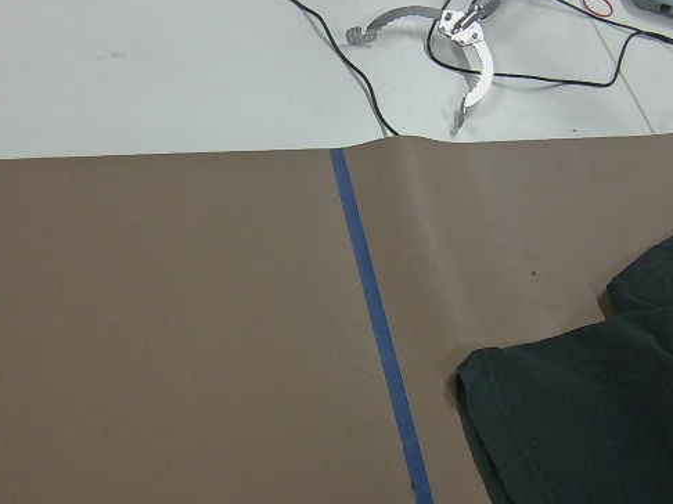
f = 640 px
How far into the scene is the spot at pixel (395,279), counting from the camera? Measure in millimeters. about 421 millimeters
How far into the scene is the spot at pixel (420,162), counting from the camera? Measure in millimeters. about 468 millimeters
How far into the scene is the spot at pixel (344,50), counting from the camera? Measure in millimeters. about 669 millimeters
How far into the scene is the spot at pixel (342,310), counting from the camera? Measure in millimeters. about 402 millimeters
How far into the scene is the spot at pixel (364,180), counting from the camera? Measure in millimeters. about 453 millimeters
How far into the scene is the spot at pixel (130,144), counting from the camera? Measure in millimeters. about 560 millimeters
